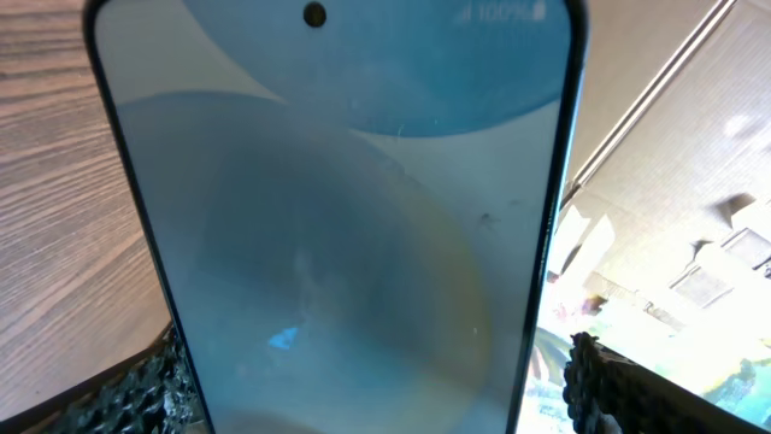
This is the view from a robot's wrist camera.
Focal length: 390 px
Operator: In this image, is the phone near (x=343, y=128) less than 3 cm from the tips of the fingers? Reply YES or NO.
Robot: NO.
